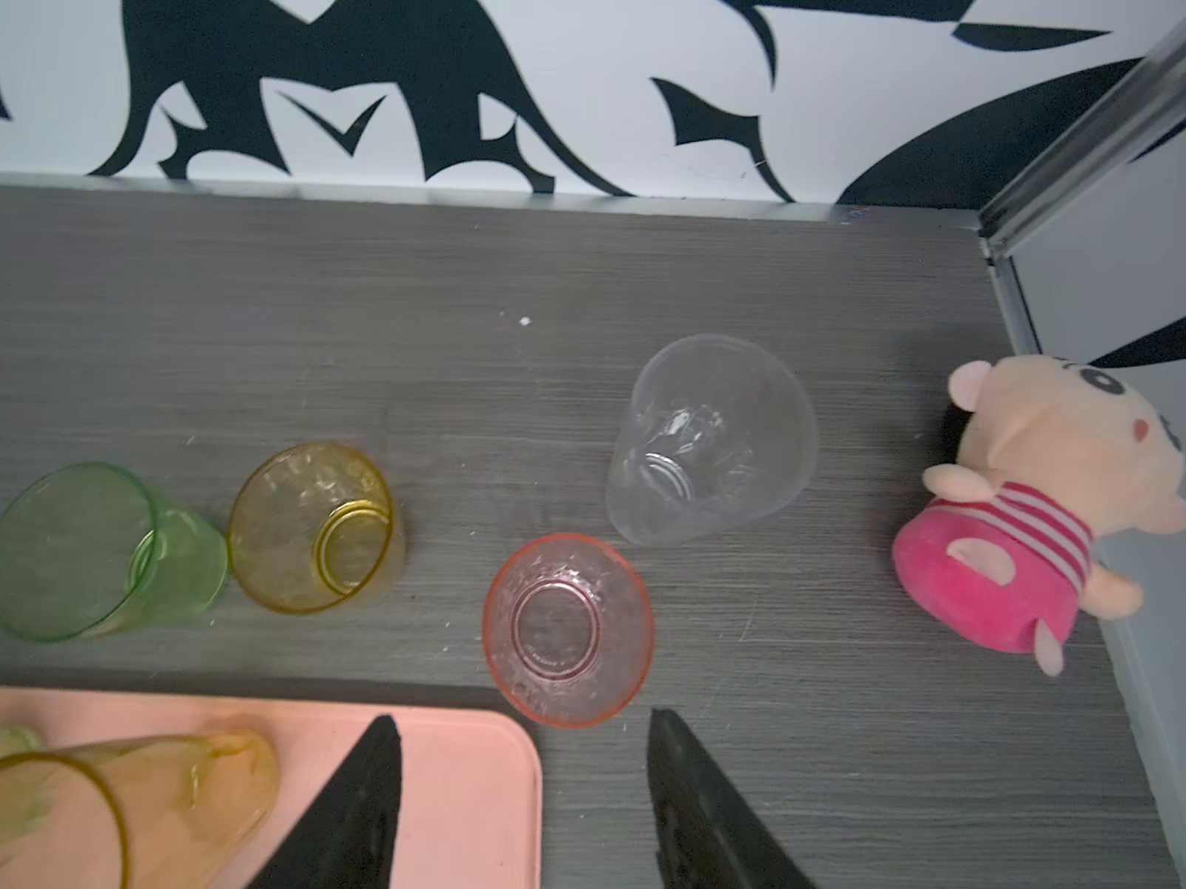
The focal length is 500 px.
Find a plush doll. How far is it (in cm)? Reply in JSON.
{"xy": [1068, 470], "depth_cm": 28.7}
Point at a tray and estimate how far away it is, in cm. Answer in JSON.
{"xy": [470, 816], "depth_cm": 29.1}
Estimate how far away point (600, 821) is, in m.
0.294
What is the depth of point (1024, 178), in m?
0.435
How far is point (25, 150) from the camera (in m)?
0.433
